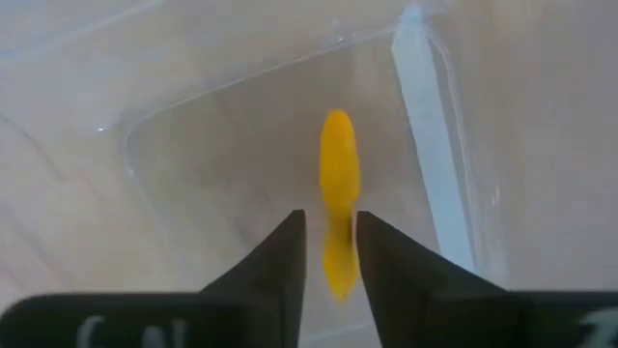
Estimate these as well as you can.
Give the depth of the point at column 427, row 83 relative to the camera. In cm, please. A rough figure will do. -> Roughly 11cm from the viewpoint.
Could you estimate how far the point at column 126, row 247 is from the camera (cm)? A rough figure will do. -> Roughly 13cm.
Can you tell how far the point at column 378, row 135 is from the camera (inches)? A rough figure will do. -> The depth is 5in.
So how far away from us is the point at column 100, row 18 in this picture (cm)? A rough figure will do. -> Depth: 10cm.
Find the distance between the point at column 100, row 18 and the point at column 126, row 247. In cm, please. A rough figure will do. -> It's about 8cm.
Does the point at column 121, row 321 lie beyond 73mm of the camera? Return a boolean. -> False
